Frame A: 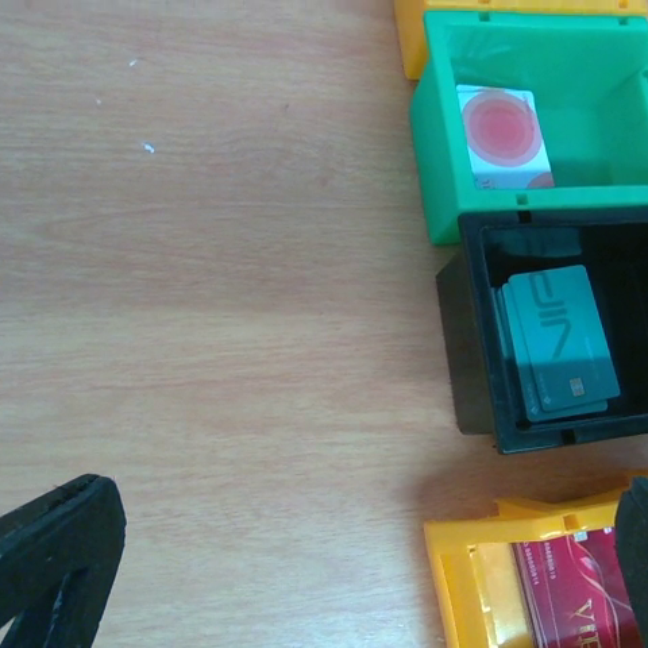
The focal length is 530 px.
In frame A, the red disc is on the right.
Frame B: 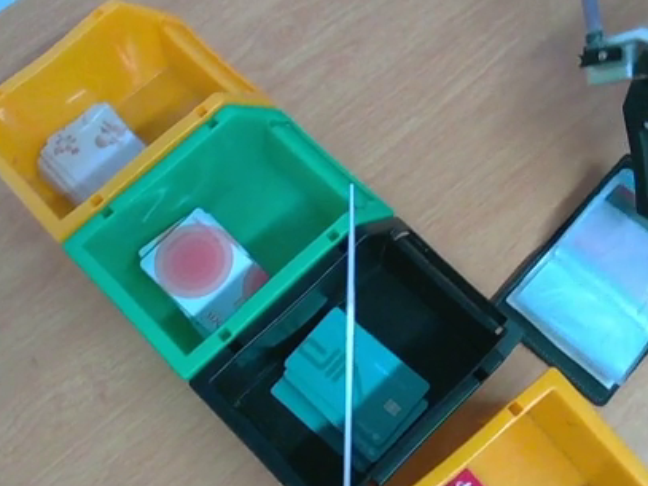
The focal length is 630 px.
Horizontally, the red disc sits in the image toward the left.
